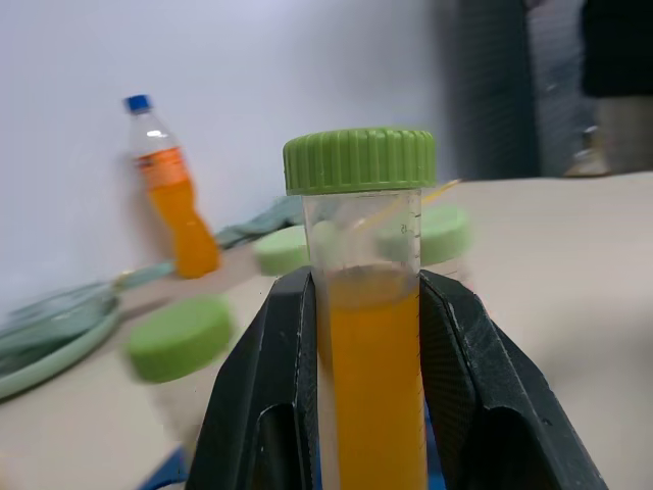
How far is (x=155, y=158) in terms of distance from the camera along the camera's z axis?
52.5 centimetres

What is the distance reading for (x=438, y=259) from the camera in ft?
0.459

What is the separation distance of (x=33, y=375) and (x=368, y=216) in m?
0.427

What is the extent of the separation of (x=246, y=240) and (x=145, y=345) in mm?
567

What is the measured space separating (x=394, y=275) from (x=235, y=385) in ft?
0.126

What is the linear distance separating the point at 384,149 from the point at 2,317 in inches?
24.24

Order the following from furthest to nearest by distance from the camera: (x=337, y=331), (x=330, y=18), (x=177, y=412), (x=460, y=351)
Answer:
(x=330, y=18) → (x=177, y=412) → (x=337, y=331) → (x=460, y=351)

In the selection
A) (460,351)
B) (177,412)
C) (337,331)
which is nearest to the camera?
(460,351)

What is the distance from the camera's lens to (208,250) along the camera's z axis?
0.579 m

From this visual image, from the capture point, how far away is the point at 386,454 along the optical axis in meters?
0.089

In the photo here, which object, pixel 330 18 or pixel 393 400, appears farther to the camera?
pixel 330 18

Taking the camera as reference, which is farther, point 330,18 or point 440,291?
point 330,18

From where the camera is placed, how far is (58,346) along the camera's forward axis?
15.48 inches

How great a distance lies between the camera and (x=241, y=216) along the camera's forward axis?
710 mm

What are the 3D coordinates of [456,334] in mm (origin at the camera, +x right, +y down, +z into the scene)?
(22, 15, 68)

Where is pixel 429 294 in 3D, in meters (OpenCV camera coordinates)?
(0.021, 0.010, 0.082)

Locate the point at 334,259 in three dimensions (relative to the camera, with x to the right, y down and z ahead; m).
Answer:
(0.002, 0.003, 0.084)

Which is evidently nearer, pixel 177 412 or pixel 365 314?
pixel 365 314

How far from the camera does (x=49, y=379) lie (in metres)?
0.389

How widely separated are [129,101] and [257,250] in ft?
1.489

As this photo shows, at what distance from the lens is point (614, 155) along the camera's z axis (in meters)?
0.832

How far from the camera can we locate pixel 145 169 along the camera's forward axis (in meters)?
0.527

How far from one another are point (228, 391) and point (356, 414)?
0.037 metres
